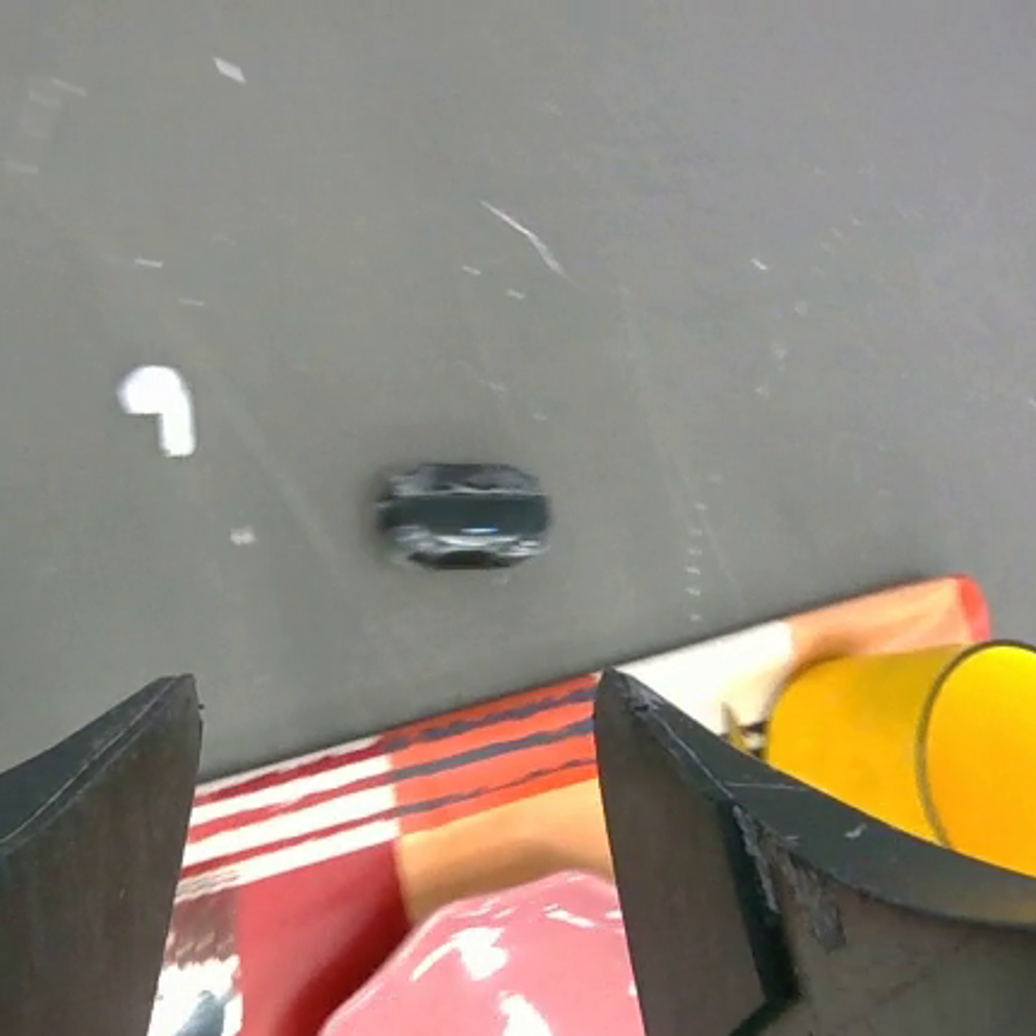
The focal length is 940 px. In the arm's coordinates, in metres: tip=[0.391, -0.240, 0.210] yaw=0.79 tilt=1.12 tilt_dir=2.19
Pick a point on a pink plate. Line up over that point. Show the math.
Pink plate: pixel (496, 1034)
Spot straight below the gripper: (221, 746)
Error right in the image ≈ 0.099 m
Error up in the image ≈ -0.099 m
Image right, in the arm's axes = (cos(yaw), sin(yaw)) = (cos(0.79), sin(0.79)) = (0.704, 0.710)
Image up, in the arm's axes = (-sin(yaw), cos(yaw)) = (-0.710, 0.704)
Move = error right · image right + error up · image up = 0.099 · (0.704, 0.710) + (-0.099) · (-0.710, 0.704) = (0.140, 0.001) m
Goal = tip + move = (0.391, -0.240) + (0.140, 0.001) = (0.531, -0.239) m
Distance to move = √(0.140² + 0.001²) = 0.140 m
Lined up before the move (within 0.02 m)? 0.140 ≥ 0.02, so no
